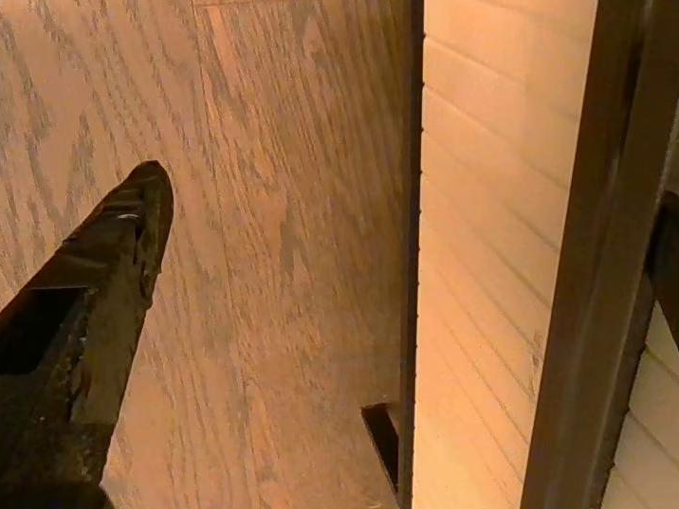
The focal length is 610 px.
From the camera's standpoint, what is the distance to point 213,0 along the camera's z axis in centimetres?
32.0

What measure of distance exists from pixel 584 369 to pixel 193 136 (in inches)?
10.52

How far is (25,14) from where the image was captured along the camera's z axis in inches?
11.88

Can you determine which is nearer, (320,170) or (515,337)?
(515,337)

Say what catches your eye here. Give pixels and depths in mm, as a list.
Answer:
- groove [621,172]: 123 mm

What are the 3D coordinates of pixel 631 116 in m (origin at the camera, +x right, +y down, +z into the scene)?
(0.058, -0.027, 0.119)

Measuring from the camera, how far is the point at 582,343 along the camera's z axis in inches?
5.96

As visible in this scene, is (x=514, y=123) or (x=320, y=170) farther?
(x=320, y=170)

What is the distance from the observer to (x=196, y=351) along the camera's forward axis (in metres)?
0.431

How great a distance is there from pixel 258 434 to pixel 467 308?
0.288 meters

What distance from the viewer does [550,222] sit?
179mm

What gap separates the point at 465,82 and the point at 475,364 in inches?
4.53

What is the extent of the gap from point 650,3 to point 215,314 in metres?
0.352

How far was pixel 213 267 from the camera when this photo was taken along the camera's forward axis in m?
0.402

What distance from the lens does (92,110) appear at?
0.333 m

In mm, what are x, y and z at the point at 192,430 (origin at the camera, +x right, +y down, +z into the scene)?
(-111, 132, 466)

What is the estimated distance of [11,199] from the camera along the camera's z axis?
345 mm

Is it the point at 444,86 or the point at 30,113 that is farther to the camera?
the point at 30,113
